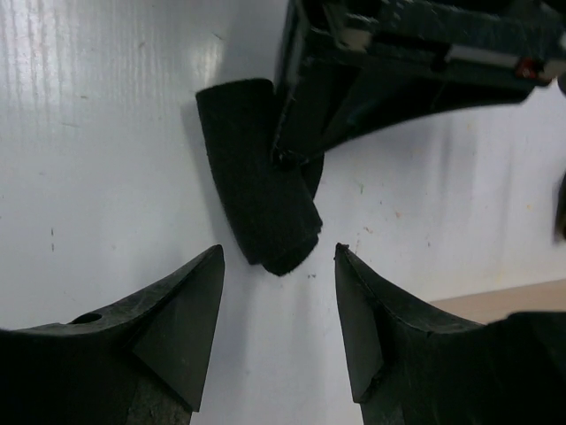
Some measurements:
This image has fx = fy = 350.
The camera's distance to point x=431, y=288 comes out to 28.0 cm.
The straight-line distance between point x=231, y=147 and point x=292, y=125 is 3.5 cm.
Out of point x=374, y=204 and point x=231, y=147, closest to the camera is point x=231, y=147.
